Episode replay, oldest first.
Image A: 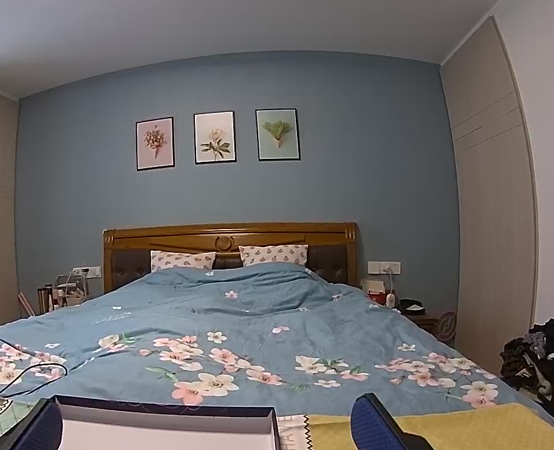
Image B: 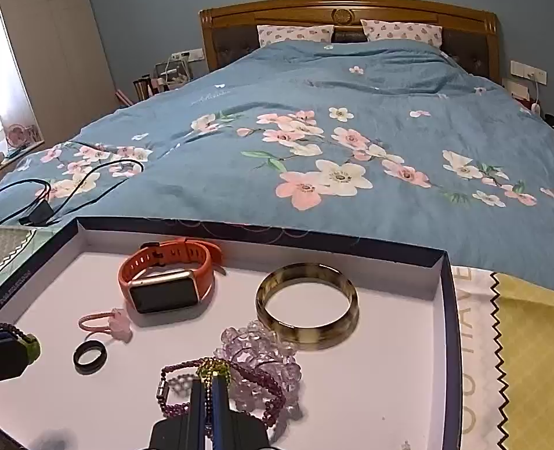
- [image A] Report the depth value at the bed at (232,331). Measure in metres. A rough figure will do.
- roughly 1.1 metres
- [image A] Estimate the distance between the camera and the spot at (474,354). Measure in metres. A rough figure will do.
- roughly 2.1 metres
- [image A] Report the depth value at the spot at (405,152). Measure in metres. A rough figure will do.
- roughly 2.5 metres
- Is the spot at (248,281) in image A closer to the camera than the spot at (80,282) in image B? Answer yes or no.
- no
